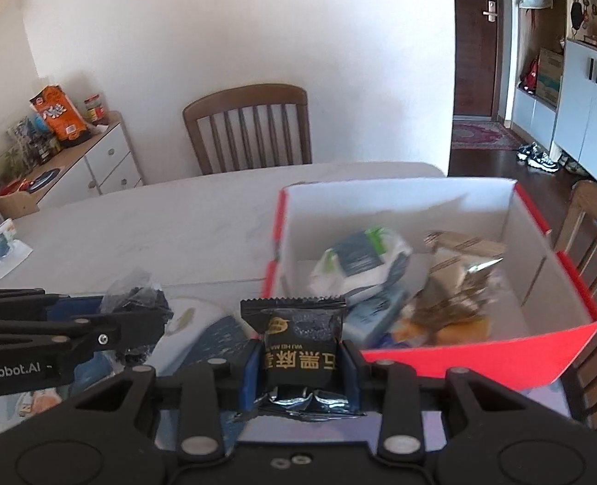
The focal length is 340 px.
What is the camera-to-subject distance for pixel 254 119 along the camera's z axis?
3.952ft

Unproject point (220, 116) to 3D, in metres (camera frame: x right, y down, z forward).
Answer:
(-0.287, -0.473, 1.198)

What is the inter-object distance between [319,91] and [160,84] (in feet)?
1.96

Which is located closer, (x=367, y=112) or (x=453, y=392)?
(x=453, y=392)

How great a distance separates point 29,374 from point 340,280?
0.27m

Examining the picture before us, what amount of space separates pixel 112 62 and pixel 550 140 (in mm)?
2748

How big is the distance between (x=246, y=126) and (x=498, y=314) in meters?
1.12

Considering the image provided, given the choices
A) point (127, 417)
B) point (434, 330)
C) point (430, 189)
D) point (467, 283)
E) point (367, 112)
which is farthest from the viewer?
point (367, 112)

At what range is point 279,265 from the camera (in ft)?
0.98

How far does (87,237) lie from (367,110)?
103.1 centimetres

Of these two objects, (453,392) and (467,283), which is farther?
(467,283)

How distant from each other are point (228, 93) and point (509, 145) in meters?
2.26

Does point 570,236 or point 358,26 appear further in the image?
point 358,26

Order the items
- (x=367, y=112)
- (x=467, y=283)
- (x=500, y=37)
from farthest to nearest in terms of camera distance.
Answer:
1. (x=500, y=37)
2. (x=367, y=112)
3. (x=467, y=283)

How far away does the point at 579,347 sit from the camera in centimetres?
21.1

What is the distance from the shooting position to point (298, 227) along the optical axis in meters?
0.41

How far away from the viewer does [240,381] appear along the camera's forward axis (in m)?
0.10

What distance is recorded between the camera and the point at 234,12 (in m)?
0.97

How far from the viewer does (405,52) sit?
1054 mm

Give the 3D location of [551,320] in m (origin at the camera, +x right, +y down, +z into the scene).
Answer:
(0.251, 0.072, 0.267)

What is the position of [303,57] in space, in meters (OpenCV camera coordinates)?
(0.016, -0.653, 1.085)

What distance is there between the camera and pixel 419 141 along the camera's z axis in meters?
1.27

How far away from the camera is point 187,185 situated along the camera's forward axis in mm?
660
